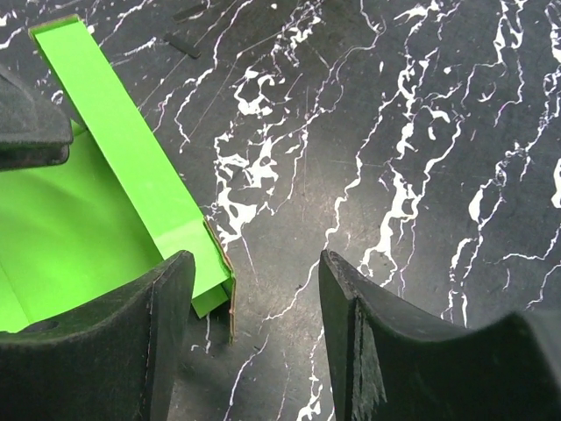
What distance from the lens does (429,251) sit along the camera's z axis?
10.35 inches

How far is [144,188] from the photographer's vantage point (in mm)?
160

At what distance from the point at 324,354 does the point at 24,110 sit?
0.20 m

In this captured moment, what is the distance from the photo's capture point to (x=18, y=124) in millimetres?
129

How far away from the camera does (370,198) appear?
26.9 cm

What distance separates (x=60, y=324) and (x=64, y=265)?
16.8 cm

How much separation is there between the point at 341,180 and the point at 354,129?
4.5 centimetres

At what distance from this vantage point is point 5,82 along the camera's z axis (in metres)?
0.13

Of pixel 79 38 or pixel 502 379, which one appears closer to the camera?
pixel 502 379

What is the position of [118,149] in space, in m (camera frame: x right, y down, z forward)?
(-0.071, -0.027, 0.165)

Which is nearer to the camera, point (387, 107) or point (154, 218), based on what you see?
point (154, 218)

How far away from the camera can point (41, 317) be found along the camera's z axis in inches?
8.24

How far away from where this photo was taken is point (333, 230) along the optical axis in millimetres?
257

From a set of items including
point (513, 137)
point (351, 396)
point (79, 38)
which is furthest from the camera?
point (513, 137)

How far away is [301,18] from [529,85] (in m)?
0.21

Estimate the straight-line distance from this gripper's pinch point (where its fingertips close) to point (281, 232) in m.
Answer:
0.10

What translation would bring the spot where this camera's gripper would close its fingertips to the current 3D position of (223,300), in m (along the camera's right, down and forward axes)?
(-0.024, 0.034, 0.074)

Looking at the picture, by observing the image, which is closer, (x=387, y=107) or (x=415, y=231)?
(x=415, y=231)

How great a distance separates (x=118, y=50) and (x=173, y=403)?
0.800 feet

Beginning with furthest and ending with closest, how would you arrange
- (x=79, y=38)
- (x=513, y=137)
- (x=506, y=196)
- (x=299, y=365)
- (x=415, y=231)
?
(x=513, y=137), (x=506, y=196), (x=415, y=231), (x=299, y=365), (x=79, y=38)

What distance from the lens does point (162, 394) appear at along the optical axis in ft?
0.34

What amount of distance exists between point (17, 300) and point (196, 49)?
0.21m

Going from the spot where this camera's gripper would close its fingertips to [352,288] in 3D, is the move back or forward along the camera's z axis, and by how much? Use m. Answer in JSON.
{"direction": "back", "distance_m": 0.049}

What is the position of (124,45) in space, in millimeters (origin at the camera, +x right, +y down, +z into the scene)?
(-117, -123, 281)

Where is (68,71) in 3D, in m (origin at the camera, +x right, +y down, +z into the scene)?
(-0.099, -0.065, 0.175)

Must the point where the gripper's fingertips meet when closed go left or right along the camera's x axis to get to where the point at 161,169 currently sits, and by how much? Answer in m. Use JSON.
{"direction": "left", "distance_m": 0.041}

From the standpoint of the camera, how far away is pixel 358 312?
0.276 ft
